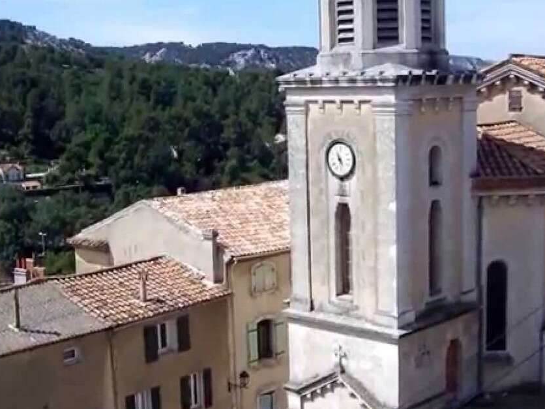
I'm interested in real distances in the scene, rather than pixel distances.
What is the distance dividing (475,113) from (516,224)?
8.99 ft

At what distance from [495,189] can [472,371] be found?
441 cm

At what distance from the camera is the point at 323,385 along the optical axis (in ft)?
70.2

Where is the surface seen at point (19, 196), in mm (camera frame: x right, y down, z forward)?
(-18114, -560, 68117)

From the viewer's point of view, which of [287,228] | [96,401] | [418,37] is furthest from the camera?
[287,228]

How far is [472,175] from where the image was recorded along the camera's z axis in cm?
2141

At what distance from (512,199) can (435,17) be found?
14.8 feet

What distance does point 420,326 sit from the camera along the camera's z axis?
20.4 meters

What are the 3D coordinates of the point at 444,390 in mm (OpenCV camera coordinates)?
(3985, 4315, 21593)

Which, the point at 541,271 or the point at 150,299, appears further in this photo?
the point at 150,299

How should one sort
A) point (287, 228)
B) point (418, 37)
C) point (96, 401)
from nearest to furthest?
point (418, 37) → point (96, 401) → point (287, 228)

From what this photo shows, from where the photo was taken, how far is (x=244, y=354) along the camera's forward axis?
28485 mm

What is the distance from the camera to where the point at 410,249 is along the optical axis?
66.3 feet

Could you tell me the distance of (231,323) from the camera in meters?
28.1

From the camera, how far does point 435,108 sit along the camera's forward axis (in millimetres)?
20549

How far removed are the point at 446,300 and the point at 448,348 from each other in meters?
1.14

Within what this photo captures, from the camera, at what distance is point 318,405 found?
21661 mm

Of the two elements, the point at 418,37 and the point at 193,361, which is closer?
the point at 418,37

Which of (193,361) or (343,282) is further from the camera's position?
(193,361)

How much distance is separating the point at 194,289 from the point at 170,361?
220 cm

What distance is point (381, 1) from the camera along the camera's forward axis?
20.3 m

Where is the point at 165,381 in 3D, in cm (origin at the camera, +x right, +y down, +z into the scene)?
(-299, 494, 2637)

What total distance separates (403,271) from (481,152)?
419cm
